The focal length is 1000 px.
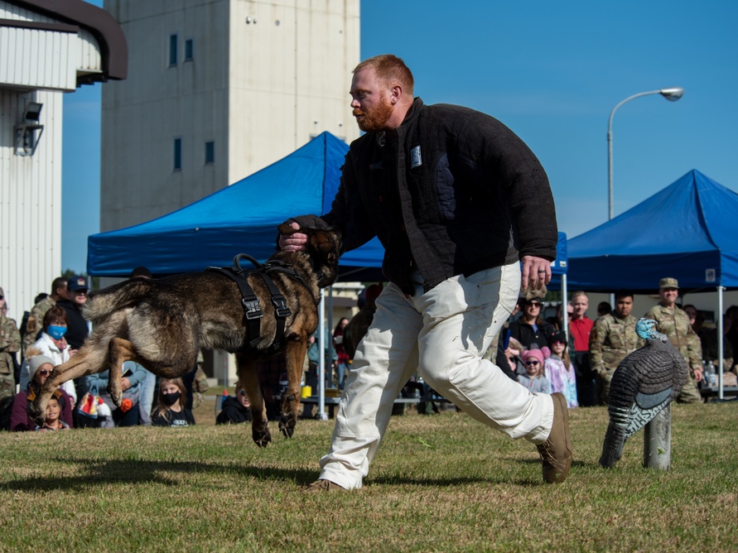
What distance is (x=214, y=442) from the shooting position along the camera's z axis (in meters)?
7.64

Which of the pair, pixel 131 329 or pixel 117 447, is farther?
pixel 117 447

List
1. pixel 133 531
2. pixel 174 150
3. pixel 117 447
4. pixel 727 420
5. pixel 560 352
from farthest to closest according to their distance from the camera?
1. pixel 174 150
2. pixel 560 352
3. pixel 727 420
4. pixel 117 447
5. pixel 133 531

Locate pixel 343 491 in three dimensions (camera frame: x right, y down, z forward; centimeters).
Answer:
(-12, 103, 479)

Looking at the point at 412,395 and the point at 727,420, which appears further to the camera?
the point at 412,395

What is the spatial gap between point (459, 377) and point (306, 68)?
121 ft

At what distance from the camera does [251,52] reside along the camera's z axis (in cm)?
3910

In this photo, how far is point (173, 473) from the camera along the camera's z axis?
5636 mm

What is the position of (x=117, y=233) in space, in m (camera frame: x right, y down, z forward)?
(-2.86, -0.49, 11.33)

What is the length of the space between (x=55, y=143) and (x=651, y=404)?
11.1 m

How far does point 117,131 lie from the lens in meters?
42.5

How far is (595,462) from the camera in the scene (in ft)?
20.9

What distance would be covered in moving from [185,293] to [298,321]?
32.8 inches

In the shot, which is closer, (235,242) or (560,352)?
(235,242)

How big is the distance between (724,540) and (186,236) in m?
7.99

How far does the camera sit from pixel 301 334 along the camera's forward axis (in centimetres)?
596

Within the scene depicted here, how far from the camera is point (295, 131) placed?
4044cm

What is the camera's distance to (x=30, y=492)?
4.99m

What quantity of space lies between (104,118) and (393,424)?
35.8 m

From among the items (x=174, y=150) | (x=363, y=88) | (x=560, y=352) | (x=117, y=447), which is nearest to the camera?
(x=363, y=88)

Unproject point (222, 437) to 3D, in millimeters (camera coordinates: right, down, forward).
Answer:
(-1180, 1297, 8033)

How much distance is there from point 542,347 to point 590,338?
90 centimetres

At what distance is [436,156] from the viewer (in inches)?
186
